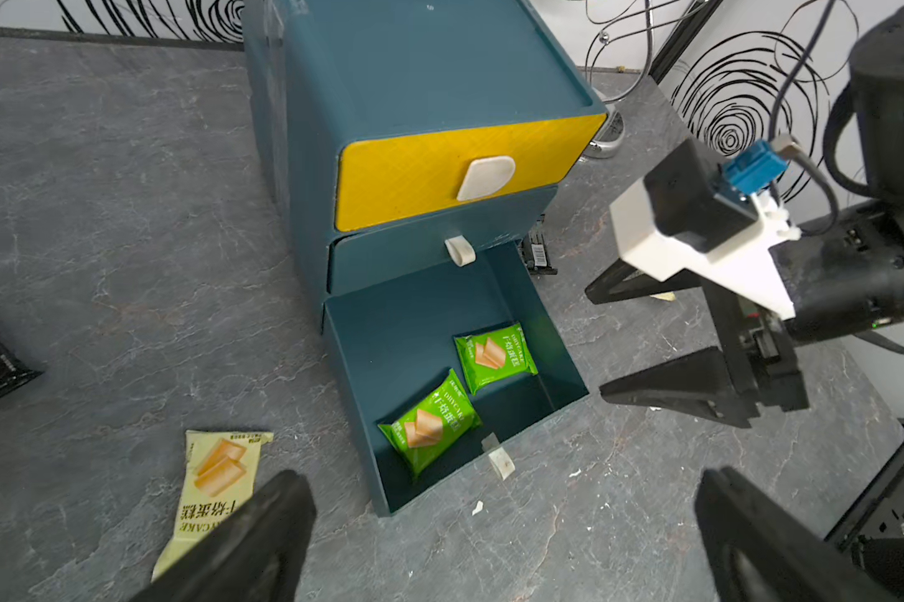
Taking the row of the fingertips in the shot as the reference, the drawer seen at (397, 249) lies above it.
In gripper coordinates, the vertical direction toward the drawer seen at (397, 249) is down.
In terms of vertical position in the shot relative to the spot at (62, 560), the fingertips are further up.
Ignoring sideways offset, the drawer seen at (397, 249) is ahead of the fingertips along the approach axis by 7.7 inches.
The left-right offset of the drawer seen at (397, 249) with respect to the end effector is 2.9 inches to the left.
